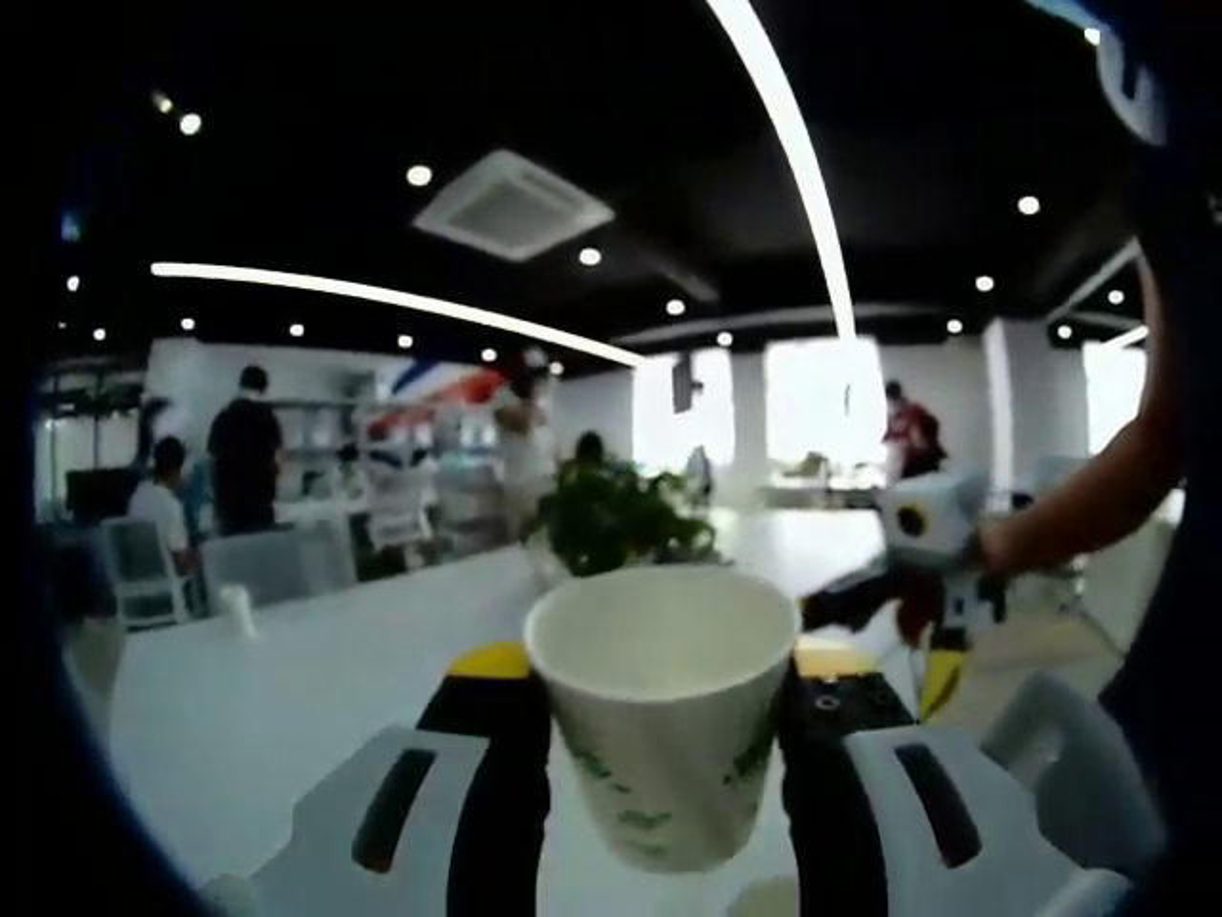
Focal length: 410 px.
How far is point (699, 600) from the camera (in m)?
0.122
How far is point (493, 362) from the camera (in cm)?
578.4
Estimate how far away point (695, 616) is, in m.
0.122
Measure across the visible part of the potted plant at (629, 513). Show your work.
Physical size ≈ 33.2 cm
Edge pixels: (530, 524), (691, 507)
Size in the image = sqrt((691 - 530)^2 + (524 - 507)^2) = 162 px
